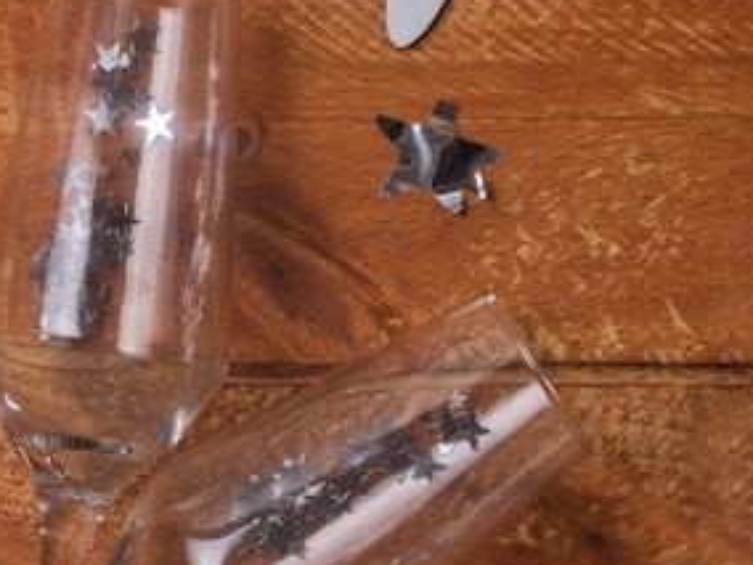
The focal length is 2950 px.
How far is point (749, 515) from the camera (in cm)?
66.9
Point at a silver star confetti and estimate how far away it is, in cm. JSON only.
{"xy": [436, 157], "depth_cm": 68.2}
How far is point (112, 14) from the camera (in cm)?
64.2
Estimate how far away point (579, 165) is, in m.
0.679
